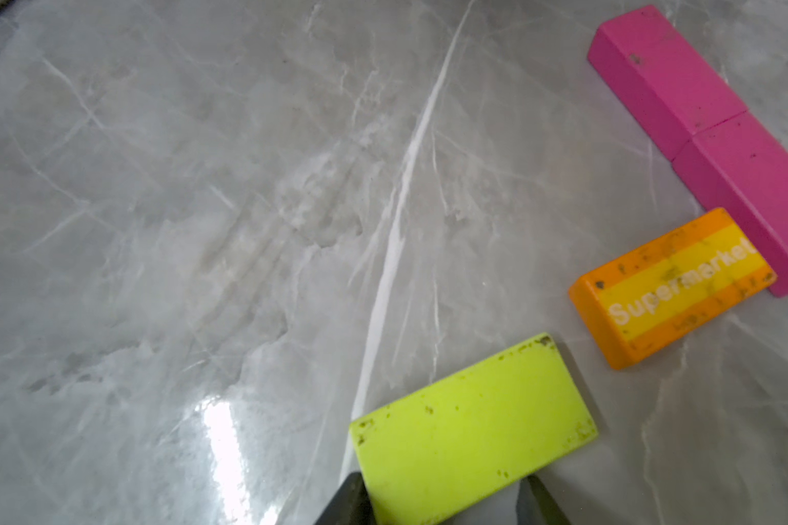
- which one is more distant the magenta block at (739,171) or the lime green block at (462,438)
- the magenta block
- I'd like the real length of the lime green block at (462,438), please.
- roughly 60 millimeters
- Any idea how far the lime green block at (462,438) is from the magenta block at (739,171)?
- roughly 128 millimeters
